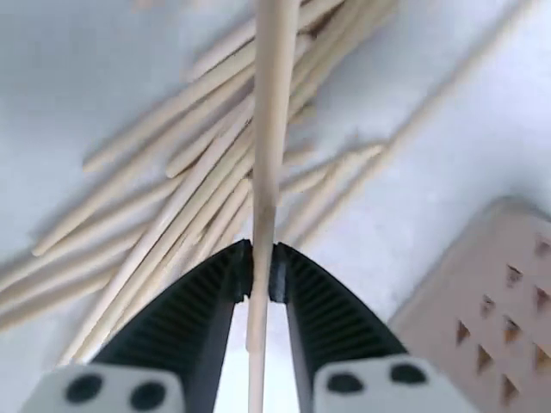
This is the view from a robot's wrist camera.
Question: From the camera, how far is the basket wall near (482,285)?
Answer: Roughly 0.163 metres

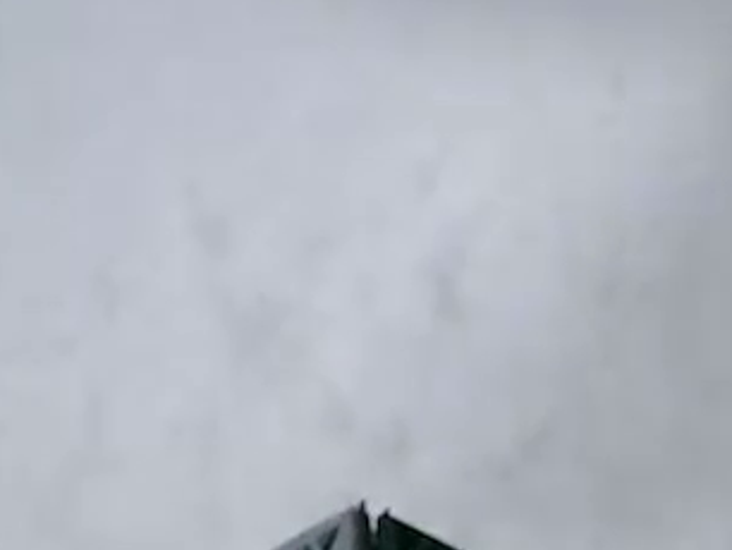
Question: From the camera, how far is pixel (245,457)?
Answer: Roughly 0.202 metres

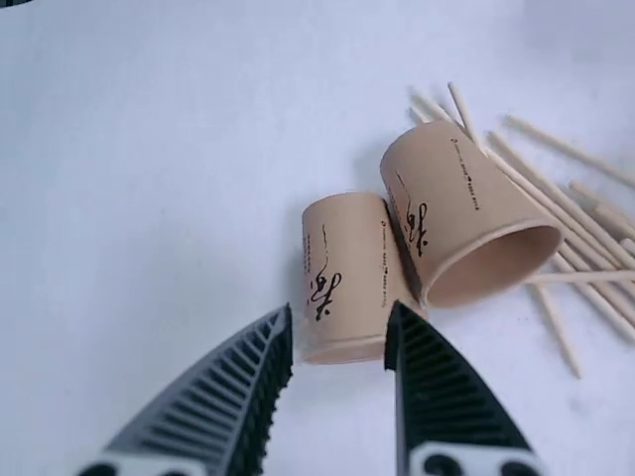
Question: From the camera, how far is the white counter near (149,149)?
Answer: Roughly 0.361 metres

